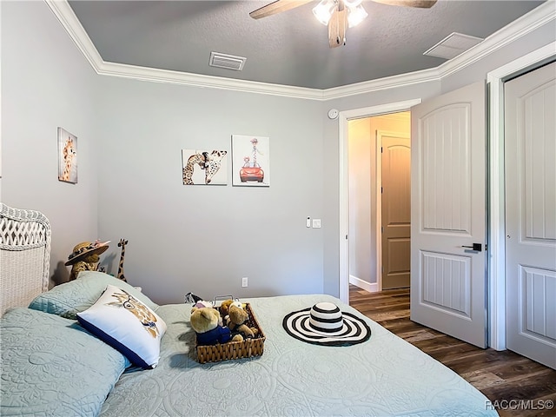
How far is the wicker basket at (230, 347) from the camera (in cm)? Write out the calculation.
Endpoints: (197, 361), (254, 312)
Actual size ≈ 32.1 cm
Size in the image = √((254 − 197)² + (361 − 312)²) = 75 px
Focal length ≈ 280 px
Depth = focal length × actual size / size in the image = 280 × 32.1 / 75 = 119.8 cm
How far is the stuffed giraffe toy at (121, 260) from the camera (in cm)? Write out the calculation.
Endpoints: (123, 238), (121, 280)
Actual size ≈ 37.8 cm
Size in the image = √((123 − 121)² + (280 − 238)²) = 42 px
Depth = focal length × actual size / size in the image = 280 × 37.8 / 42 = 252.0 cm
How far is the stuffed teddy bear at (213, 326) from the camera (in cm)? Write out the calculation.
Endpoints: (192, 328), (229, 328)
Actual size ≈ 16.0 cm
Size in the image = 229 − 192 = 37 px
Depth = focal length × actual size / size in the image = 280 × 16.0 / 37 = 121.1 cm
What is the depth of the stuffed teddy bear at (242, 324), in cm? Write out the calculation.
Endpoints: (234, 302), (246, 338)
Actual size ≈ 18.5 cm
Size in the image = √((246 − 234)² + (338 − 302)²) = 38 px
Depth = focal length × actual size / size in the image = 280 × 18.5 / 38 = 136.3 cm
